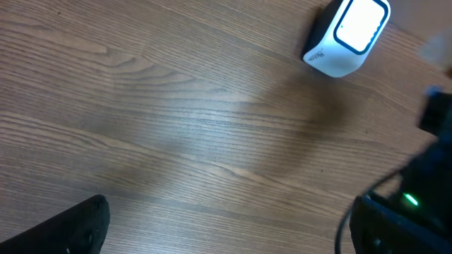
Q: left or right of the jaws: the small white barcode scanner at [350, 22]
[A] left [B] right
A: [B] right
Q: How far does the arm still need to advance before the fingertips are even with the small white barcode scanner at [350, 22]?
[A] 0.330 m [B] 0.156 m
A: [A] 0.330 m
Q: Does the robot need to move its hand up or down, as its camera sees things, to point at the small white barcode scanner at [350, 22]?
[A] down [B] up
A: [B] up
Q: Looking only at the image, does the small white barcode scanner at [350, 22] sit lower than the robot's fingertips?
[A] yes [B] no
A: [B] no
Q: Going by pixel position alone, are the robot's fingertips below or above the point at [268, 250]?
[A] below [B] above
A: [B] above
